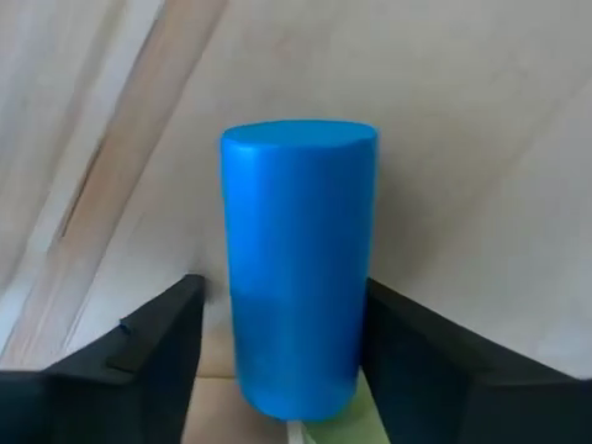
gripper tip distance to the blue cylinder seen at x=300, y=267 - 35 mm
